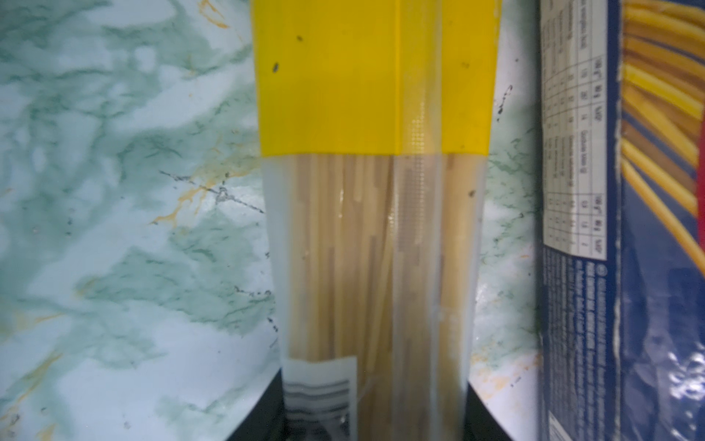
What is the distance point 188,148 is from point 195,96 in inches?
0.71

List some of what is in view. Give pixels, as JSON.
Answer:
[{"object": "yellow pack", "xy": [374, 229]}]

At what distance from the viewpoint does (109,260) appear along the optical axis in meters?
0.094

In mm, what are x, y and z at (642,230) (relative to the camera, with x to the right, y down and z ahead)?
(88, 7, 78)

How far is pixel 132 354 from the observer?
98mm

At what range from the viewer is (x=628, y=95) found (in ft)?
0.250

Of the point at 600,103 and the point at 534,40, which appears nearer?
the point at 600,103

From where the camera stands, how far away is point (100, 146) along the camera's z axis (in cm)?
9.0

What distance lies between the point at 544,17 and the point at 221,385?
0.625 feet

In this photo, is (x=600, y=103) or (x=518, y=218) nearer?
(x=600, y=103)

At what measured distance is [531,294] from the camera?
4.55 inches

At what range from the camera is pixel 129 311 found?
96 millimetres

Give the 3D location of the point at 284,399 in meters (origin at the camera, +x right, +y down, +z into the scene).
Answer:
(-0.021, 0.047, 0.064)

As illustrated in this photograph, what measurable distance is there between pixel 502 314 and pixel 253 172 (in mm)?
124

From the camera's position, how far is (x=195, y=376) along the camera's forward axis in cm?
10.1

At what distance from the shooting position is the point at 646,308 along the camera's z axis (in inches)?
3.14

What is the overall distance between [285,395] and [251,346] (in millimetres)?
47
